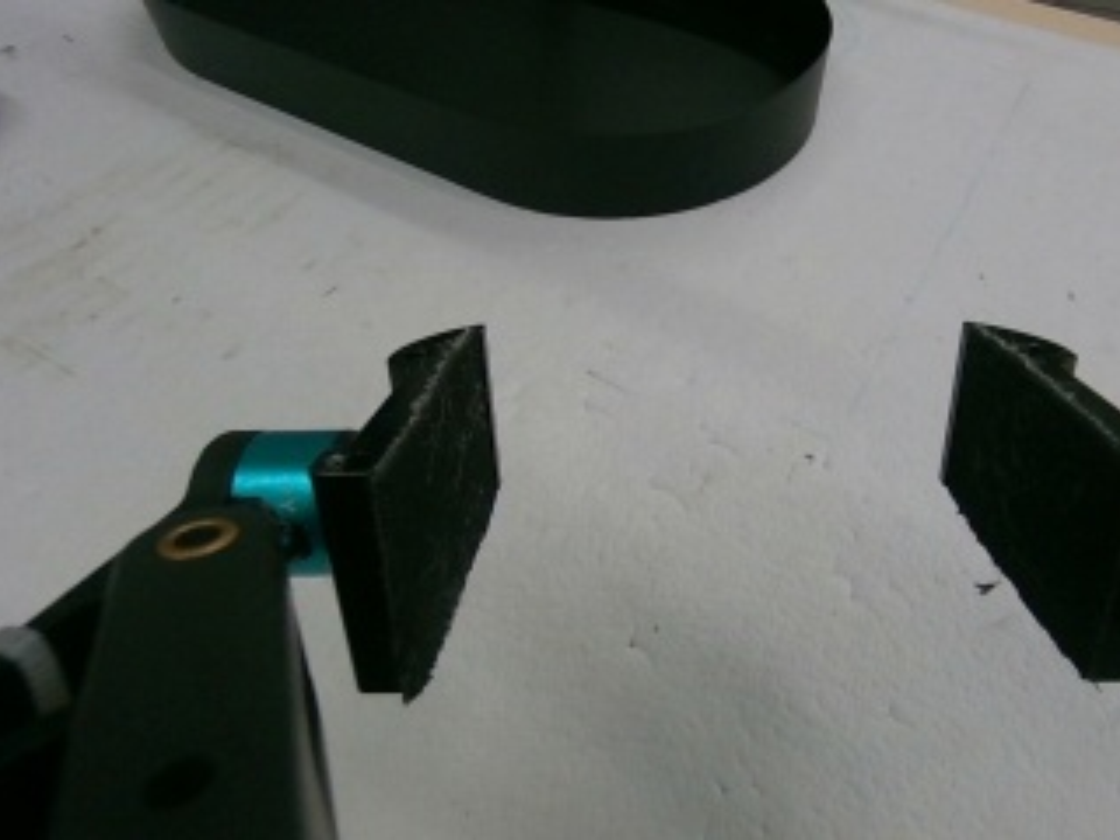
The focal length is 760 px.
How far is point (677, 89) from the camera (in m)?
0.293
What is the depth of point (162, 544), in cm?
7.0
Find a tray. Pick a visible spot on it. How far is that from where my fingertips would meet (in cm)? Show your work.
Where the fingertips would meet: pixel (720, 463), depth ≈ 11.2 cm
Tray: pixel (519, 92), depth ≈ 29.0 cm
Forward = object depth − fingertip depth = 29.0 − 11.2 = 17.8 cm
Right of the fingertips ≈ -6.3 cm
Down from the fingertips ≈ -13.1 cm
Total distance = √(forward² + right² + down²) = √(17.8² + (-6.3)² + (-13.1)²) = 23.0 cm
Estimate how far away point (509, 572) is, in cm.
16.6
